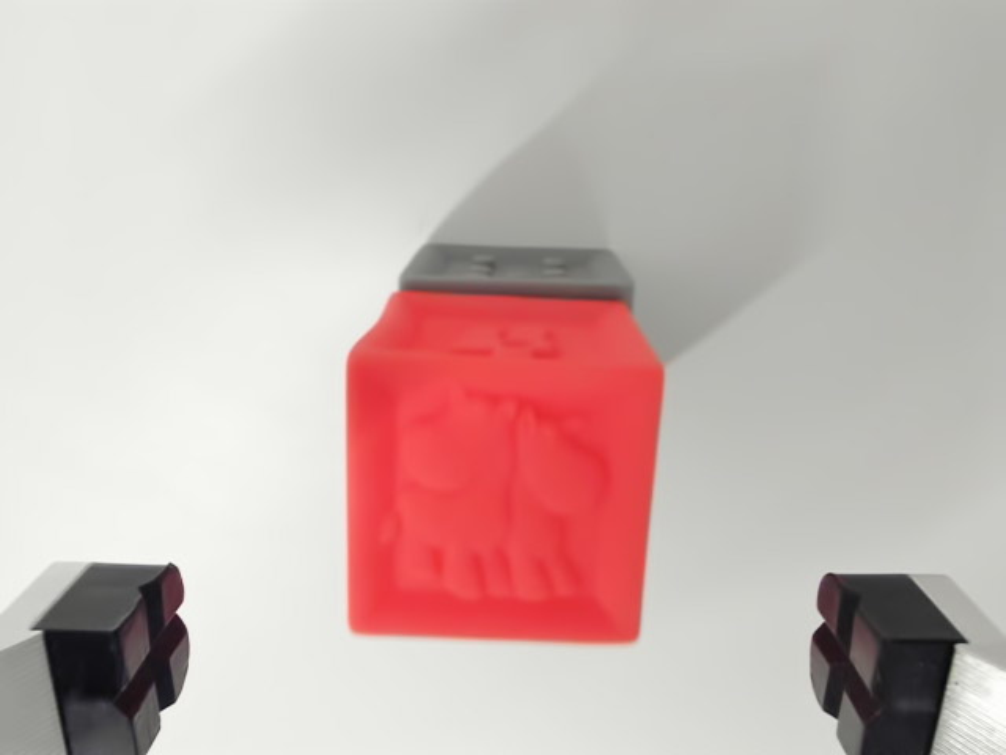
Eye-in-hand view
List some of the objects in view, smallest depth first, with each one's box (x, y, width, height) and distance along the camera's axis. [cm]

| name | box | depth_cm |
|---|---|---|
| red toy block | [347, 291, 316, 351] | 13.9 |
| gray toy block | [399, 244, 234, 63] | 19.9 |

